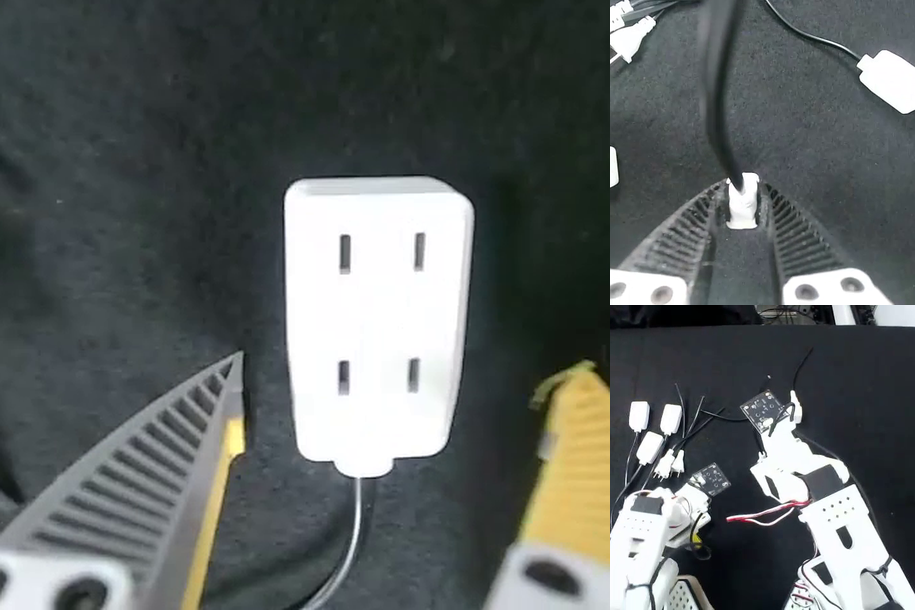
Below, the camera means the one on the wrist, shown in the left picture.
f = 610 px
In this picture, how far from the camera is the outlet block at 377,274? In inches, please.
Roughly 4.3in from the viewpoint.

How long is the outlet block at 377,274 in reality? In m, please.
I'd guess 0.059m.

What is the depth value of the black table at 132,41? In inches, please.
It's roughly 4.6in from the lens.

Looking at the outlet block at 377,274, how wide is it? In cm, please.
About 3.2cm across.

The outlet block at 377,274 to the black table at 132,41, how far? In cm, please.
About 6.4cm.

